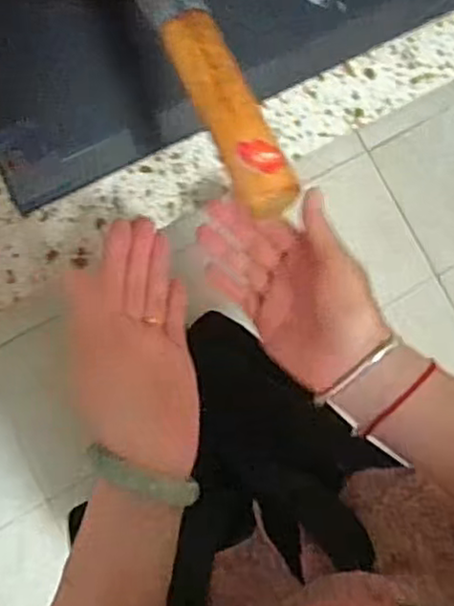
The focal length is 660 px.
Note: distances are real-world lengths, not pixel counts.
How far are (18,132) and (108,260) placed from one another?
0.485 feet

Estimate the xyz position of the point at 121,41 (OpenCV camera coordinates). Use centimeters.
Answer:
(-8.3, -20.8, 49.1)

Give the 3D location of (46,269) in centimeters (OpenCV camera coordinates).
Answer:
(-14.4, -2.9, 51.9)

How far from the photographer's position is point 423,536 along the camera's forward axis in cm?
45.8

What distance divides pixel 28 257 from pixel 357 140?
998 mm

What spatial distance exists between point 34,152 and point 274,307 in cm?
22.4

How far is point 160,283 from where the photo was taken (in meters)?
0.464

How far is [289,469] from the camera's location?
63.4 cm

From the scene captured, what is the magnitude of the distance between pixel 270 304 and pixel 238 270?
0.124ft

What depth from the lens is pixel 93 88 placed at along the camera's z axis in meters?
0.500

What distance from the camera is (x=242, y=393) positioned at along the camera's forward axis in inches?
25.62

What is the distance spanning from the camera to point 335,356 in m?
0.413

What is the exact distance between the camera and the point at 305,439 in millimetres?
641

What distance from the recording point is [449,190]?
1406 mm

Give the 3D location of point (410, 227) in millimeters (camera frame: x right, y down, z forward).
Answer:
(383, -169, 1409)

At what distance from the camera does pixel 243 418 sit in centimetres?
64.6

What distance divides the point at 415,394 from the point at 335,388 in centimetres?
4.5
